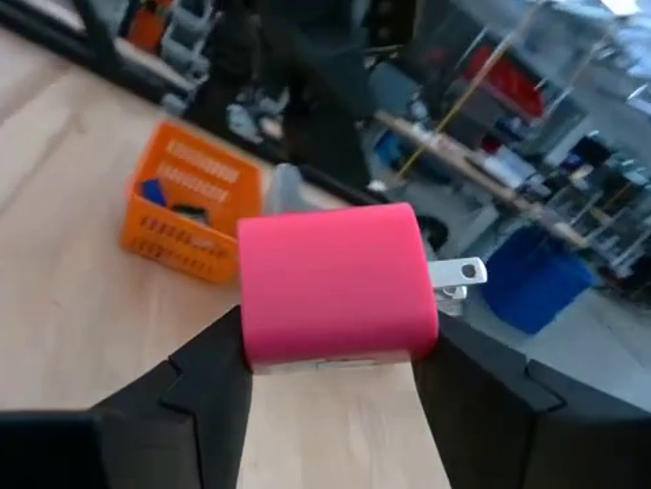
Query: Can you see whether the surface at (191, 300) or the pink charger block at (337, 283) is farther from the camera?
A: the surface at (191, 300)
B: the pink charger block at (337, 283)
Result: A
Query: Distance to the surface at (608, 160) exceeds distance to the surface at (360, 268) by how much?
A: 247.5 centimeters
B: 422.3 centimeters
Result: B
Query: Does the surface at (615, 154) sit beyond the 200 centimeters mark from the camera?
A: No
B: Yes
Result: B
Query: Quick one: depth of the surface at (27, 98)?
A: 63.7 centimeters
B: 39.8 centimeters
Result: B
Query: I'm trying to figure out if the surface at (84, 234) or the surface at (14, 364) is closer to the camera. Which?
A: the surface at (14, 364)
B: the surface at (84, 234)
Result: A
